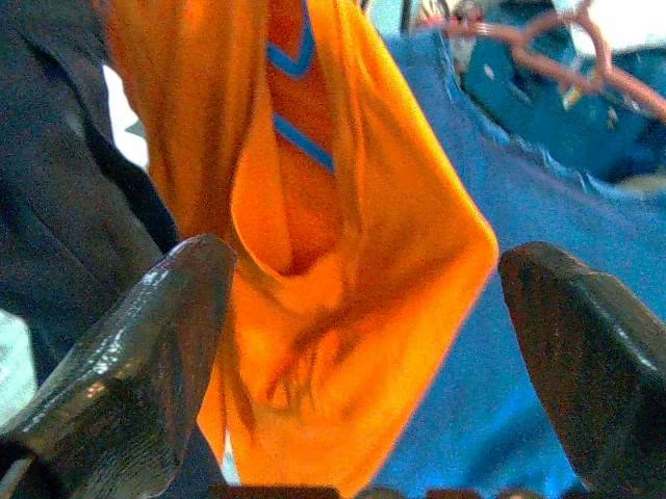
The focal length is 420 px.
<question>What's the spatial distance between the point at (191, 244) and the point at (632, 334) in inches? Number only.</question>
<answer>3.2</answer>
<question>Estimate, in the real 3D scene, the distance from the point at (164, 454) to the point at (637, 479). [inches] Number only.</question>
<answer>2.9</answer>
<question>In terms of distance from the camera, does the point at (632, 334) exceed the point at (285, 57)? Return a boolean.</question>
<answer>False</answer>
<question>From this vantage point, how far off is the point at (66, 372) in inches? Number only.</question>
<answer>2.3</answer>
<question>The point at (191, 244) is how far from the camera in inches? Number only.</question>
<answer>3.6</answer>
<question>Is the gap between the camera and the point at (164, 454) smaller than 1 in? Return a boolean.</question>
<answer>False</answer>
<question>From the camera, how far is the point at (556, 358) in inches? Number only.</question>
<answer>3.2</answer>
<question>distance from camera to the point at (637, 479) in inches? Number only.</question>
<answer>2.5</answer>
